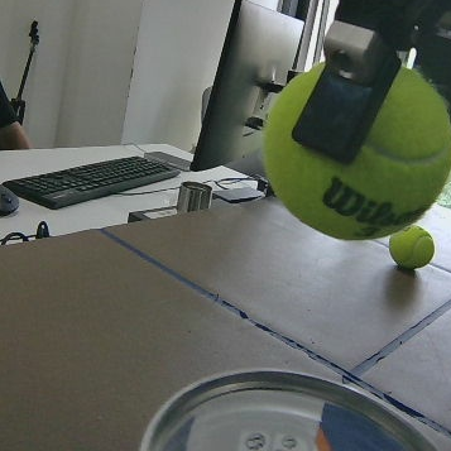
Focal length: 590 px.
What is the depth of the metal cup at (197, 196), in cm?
99.6
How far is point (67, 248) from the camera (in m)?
0.720
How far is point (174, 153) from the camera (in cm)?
173.9
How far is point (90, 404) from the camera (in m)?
0.451
